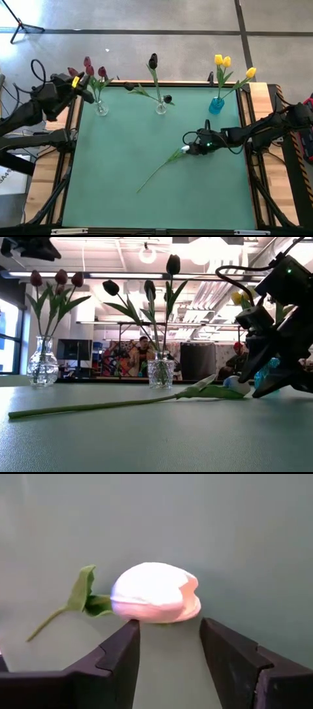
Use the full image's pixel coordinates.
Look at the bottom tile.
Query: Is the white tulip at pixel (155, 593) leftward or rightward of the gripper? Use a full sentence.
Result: With respect to the fingers, the white tulip at pixel (155, 593) is located on the left.
